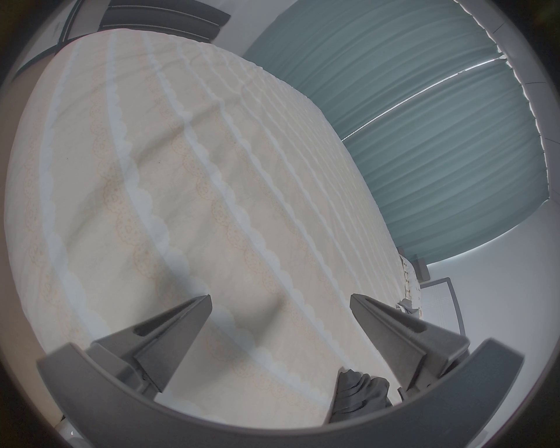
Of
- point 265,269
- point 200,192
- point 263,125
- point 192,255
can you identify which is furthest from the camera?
point 263,125

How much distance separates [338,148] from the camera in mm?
749

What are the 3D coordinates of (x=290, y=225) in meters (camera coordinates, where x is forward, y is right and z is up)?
(0.202, 0.014, -0.002)

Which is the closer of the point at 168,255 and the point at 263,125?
the point at 168,255

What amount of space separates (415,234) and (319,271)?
1772 millimetres

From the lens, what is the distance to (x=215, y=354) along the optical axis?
0.09m

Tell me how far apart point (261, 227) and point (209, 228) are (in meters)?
0.06

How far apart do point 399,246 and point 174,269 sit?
6.515 ft

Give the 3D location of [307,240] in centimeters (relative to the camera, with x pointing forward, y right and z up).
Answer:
(21.8, 4.2, -2.5)

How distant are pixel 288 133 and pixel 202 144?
0.780 ft

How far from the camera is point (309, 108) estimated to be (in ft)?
2.34

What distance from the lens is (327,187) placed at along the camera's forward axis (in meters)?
0.35

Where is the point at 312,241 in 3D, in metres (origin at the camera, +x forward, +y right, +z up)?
(0.224, 0.050, -0.027)

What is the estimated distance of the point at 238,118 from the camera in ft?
0.68

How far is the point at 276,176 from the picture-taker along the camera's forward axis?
0.22 meters

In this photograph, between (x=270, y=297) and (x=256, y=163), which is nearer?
(x=270, y=297)

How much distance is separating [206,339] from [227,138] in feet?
0.71

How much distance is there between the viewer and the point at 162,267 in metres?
0.09

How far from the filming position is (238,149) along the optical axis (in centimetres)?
18.5

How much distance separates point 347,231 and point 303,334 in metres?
0.27

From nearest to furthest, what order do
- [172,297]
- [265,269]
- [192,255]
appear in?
1. [172,297]
2. [192,255]
3. [265,269]

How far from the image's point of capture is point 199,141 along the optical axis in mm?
145

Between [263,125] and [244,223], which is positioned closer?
[244,223]
